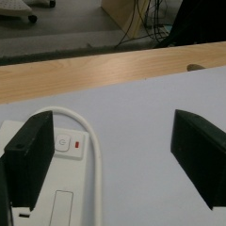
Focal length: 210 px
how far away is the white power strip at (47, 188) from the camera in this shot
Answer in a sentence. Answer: It's 159 mm away.
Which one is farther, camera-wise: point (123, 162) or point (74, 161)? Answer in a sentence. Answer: I think point (123, 162).
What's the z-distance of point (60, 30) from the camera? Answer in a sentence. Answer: It's roughly 1521 mm from the lens.
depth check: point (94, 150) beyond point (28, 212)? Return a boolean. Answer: True
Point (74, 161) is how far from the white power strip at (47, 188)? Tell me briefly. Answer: Around 32 mm, point to point.
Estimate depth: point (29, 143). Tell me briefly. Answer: Maybe 70 mm.
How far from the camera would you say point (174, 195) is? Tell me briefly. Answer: 212 mm.
